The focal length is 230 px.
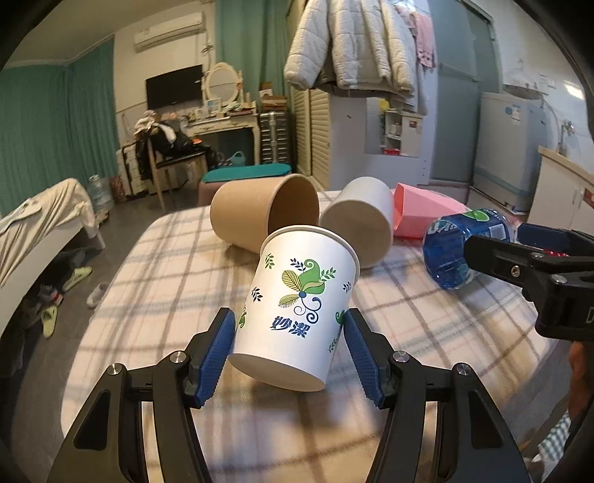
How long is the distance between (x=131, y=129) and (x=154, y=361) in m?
3.138

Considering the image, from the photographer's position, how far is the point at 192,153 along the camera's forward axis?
148.0cm

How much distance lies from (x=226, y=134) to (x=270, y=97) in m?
0.605

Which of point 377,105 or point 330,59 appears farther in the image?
point 377,105

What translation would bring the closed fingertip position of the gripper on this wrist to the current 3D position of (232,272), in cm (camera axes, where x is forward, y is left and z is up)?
(9.0, 5.5, 1.7)

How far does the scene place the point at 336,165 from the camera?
3.791ft

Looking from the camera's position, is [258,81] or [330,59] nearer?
[330,59]

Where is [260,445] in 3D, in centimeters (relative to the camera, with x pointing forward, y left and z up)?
(9.1, 1.5, -10.4)

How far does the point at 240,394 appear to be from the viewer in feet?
0.390

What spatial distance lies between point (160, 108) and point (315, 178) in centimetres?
203.9

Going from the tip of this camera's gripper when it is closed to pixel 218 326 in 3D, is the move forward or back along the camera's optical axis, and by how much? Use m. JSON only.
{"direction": "back", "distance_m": 0.040}

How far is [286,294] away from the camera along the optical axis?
10.2 cm

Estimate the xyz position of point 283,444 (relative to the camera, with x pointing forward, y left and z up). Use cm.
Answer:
(9.2, 0.3, -10.3)

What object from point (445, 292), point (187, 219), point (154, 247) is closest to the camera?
point (445, 292)

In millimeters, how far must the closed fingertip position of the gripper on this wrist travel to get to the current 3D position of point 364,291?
89

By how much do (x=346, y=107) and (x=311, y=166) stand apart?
921 millimetres

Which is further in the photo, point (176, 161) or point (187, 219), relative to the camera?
point (176, 161)

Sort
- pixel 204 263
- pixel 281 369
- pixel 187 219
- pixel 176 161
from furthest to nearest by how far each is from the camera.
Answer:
pixel 176 161, pixel 187 219, pixel 204 263, pixel 281 369

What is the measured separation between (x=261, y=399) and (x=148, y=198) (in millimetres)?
2642

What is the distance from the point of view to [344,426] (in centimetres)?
9.8

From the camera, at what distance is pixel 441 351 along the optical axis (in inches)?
5.08

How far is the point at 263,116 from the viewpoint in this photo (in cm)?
190.4

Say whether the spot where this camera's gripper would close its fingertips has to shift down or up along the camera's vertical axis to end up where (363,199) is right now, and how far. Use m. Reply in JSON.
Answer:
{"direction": "up", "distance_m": 0.080}

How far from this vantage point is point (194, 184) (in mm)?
2289

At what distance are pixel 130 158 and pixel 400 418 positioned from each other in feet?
9.196

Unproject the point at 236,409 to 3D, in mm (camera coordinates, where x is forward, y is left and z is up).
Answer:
(110, 31, -92)

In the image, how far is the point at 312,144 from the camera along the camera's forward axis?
1.745m
